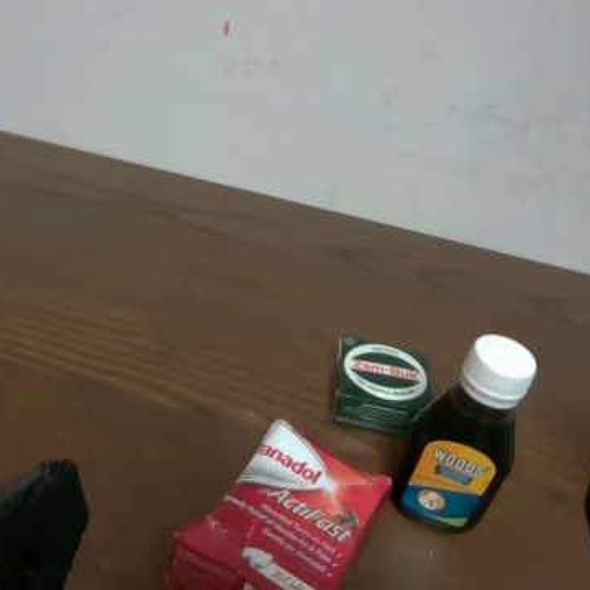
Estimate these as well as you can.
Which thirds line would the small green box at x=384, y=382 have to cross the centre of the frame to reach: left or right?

left

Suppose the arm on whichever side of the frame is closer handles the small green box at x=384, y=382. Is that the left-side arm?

no

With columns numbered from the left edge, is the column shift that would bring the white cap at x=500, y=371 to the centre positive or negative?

negative

